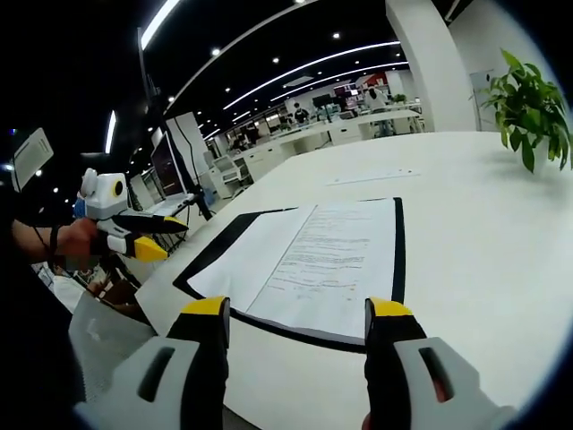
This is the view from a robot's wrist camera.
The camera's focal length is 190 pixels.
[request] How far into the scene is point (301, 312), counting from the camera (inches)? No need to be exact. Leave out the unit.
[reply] 8
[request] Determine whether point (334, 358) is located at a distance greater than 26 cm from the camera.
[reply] No.
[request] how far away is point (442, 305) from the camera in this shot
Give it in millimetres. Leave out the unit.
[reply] 150
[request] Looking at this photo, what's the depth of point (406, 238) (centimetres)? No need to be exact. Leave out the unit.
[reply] 26
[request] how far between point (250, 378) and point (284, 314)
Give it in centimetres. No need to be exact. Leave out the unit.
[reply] 10
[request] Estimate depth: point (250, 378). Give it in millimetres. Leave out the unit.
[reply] 159
